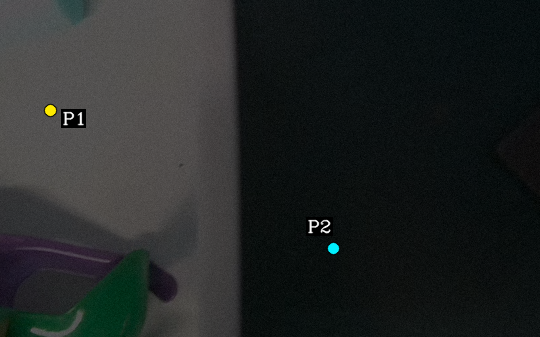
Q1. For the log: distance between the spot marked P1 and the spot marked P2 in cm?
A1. 10.2 cm

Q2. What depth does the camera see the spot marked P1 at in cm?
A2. 14.1 cm

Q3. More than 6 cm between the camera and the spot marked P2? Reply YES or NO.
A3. YES

